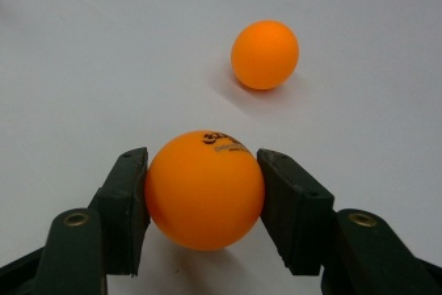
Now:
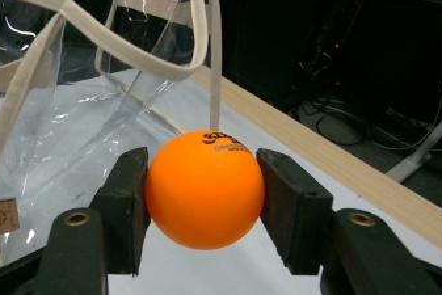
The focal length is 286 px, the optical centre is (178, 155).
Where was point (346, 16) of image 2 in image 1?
out of view
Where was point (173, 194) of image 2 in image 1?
moved
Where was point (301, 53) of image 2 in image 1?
out of view
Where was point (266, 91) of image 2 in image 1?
out of view
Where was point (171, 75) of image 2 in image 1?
out of view
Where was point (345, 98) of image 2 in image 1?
out of view
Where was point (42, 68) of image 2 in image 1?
out of view
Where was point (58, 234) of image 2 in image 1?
on the gripper
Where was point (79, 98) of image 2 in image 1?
out of view
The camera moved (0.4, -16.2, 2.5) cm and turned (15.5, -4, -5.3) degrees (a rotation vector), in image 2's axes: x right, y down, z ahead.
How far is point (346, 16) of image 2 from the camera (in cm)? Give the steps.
Match in image 1: out of view, so can't triangulate
Depth: about 160.3 cm
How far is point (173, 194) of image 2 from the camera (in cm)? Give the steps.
Match in image 1: it moved, so can't triangulate
Depth: about 8.4 cm
